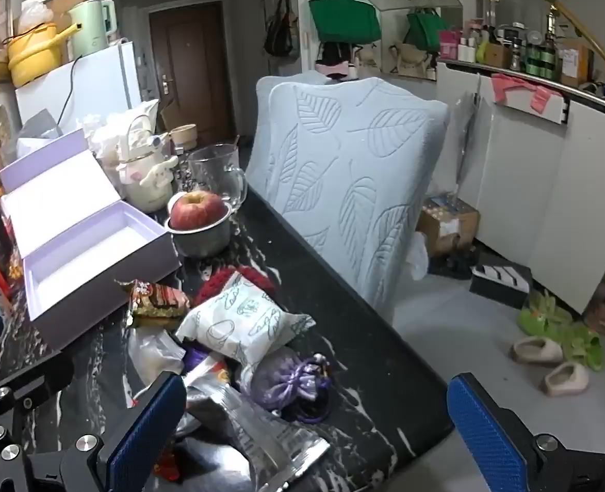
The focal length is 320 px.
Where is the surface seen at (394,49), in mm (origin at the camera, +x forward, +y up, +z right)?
(2023, 1524, 673)

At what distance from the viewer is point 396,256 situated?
467 mm

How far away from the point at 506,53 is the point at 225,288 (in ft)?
5.310

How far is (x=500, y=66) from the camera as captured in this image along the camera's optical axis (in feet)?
3.654

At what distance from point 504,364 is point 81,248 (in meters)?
1.354

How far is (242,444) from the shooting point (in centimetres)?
17.7

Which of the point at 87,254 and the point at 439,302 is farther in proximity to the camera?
the point at 439,302

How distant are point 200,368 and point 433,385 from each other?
0.201 meters

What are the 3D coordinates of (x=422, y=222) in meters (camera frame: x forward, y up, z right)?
(1.550, 0.128, 0.610)

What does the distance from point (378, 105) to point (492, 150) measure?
112.3 cm

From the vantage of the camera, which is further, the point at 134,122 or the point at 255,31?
the point at 255,31

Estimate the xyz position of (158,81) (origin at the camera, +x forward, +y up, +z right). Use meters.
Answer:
(3.185, 2.011, -1.735)

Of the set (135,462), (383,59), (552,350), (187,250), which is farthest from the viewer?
(383,59)

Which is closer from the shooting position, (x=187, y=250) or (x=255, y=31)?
(x=187, y=250)

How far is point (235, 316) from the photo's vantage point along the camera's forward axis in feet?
0.802

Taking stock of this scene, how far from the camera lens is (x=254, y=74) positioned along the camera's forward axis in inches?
124.32

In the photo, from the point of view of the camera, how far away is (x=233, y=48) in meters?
3.280

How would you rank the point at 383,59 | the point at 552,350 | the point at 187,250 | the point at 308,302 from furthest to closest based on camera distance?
the point at 383,59 → the point at 552,350 → the point at 187,250 → the point at 308,302

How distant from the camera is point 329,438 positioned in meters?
0.212

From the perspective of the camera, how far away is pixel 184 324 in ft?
0.794

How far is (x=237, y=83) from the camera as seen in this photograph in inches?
139.12

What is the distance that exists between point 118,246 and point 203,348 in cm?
31.3

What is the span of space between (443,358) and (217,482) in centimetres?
108.2
